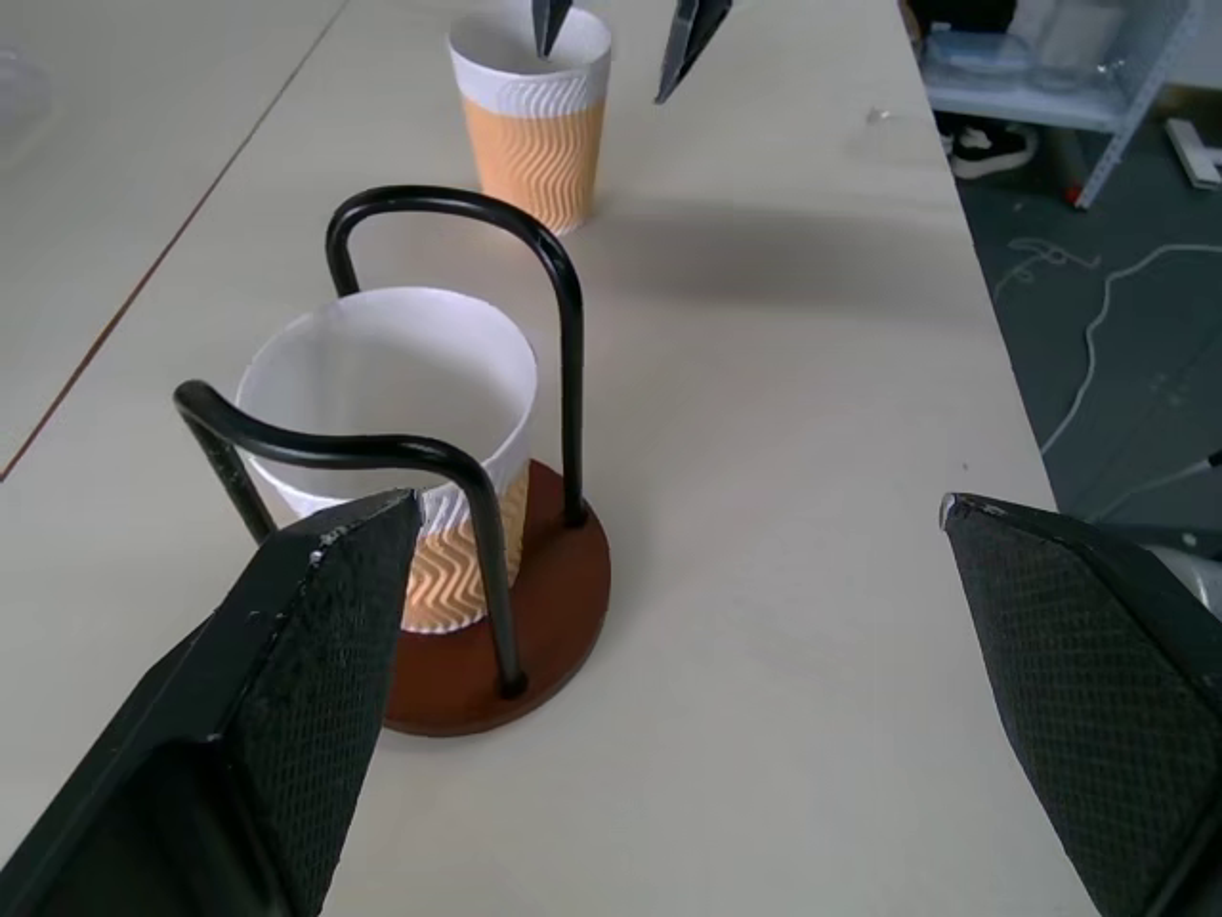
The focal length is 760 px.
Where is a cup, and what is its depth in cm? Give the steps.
Pixel: (531, 109)
Edges: (466, 121), (602, 121)
Size in pixels = 602 - 466 = 136 px
Real size ~ 5.7 cm
Distance = focal length * real size / size in pixels = 760 * 5.7 / 136 = 31.9 cm
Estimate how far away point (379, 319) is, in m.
0.199
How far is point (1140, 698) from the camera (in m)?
0.065
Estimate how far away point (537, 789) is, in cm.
20.9
